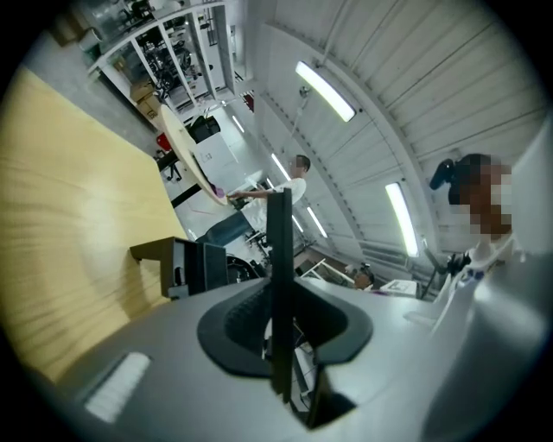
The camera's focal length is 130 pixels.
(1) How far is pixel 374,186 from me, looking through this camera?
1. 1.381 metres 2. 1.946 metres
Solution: 2. 1.946 metres
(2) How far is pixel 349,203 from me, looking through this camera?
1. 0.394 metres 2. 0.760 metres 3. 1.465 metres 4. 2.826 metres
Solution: 4. 2.826 metres
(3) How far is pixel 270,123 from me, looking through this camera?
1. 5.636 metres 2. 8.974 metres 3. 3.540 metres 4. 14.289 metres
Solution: 3. 3.540 metres
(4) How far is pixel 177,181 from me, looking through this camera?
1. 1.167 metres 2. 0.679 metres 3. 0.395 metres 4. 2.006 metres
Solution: 4. 2.006 metres
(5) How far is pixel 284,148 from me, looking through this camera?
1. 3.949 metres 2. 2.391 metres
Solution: 1. 3.949 metres
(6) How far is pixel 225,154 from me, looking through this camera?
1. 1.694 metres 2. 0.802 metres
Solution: 2. 0.802 metres
